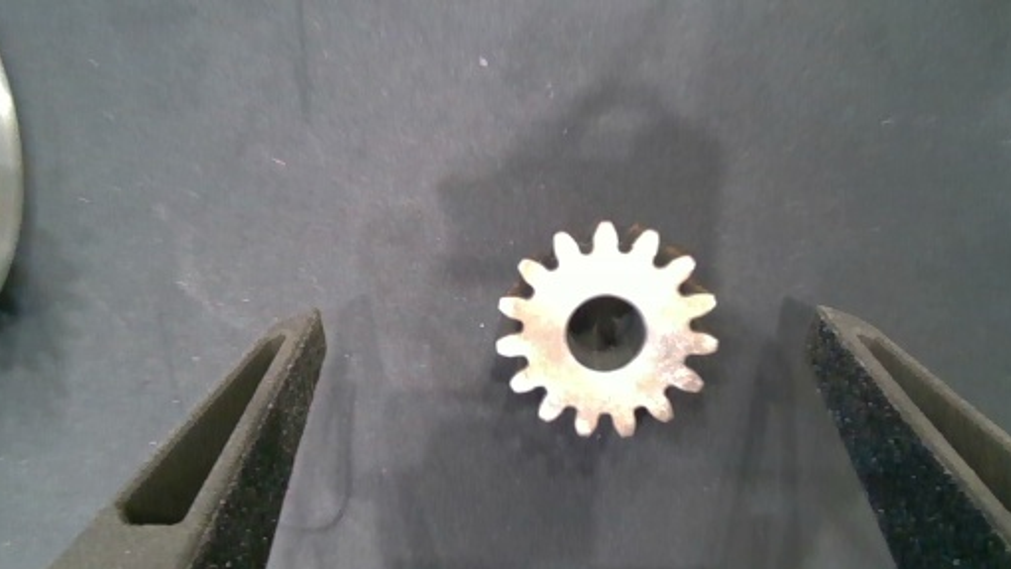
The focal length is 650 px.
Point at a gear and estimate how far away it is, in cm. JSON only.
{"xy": [605, 340], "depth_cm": 14.5}
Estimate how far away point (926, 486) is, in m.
0.089
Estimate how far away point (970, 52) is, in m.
0.125
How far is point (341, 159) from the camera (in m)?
0.144
